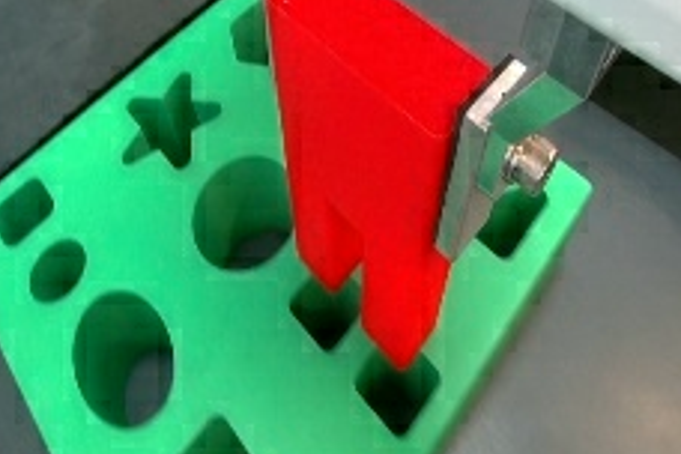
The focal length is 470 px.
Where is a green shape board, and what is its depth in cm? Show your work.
Pixel: (123, 237)
Endpoints: (3, 183), (439, 443)
Apparent size = √((439 - 3)² + (443 - 183)²) = 508 px
True size ≈ 24.1 cm
Distance = focal length · true size / apparent size = 470 · 24.1 / 508 = 22.3 cm
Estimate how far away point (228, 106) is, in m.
0.259
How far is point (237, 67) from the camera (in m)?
0.272
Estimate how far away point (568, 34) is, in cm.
8.4
